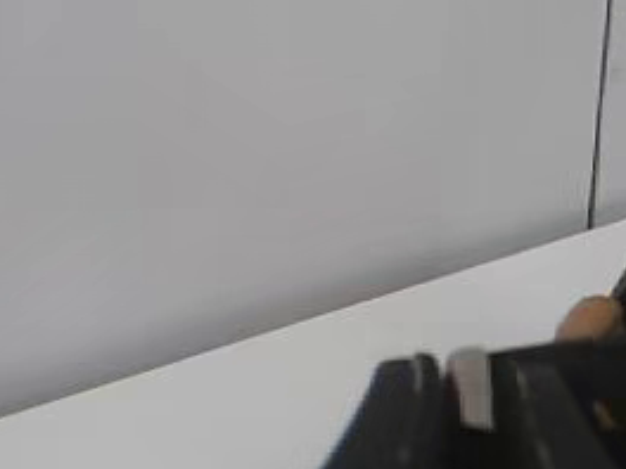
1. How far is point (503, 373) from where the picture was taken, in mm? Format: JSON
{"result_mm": 112}
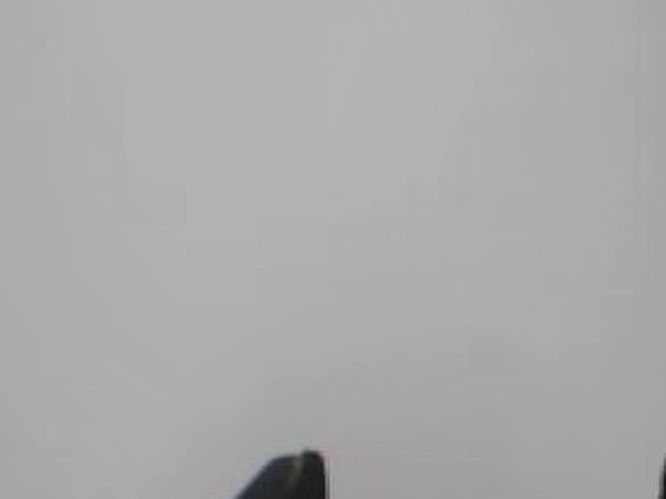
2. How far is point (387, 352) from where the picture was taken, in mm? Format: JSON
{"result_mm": 406}
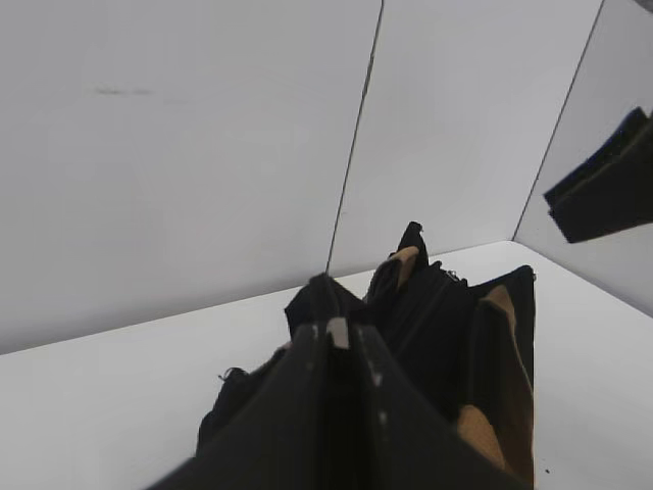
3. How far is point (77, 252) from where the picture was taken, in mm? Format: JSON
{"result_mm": 445}
